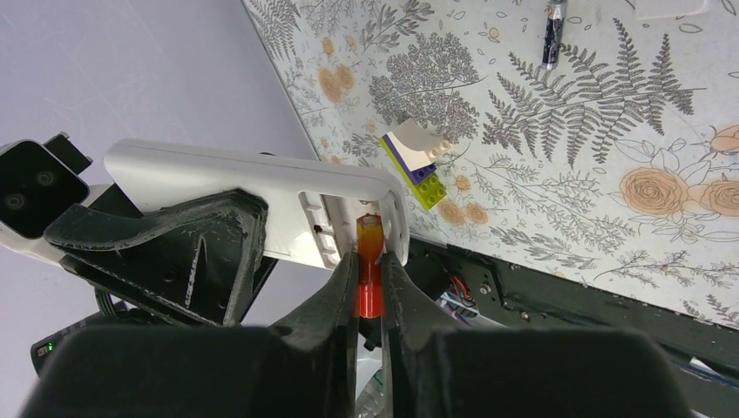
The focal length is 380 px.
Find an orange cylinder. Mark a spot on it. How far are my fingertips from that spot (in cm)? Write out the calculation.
Where the fingertips would meet: at (371, 259), depth ≈ 14.9 cm
Orange cylinder: at (369, 301), depth ≈ 14.5 cm
Ahead = object depth - fingertip depth = 14.5 - 14.9 = -0.4 cm
Right of the fingertips ≈ 0.0 cm
Down from the fingertips ≈ 1.6 cm
Total distance = sqrt(ahead^2 + right^2 + down^2) = sqrt((-0.4)^2 + 0.0^2 + 1.6^2) = 1.6 cm
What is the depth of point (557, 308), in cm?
40.7
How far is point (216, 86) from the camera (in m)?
0.61
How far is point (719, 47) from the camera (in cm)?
19.4
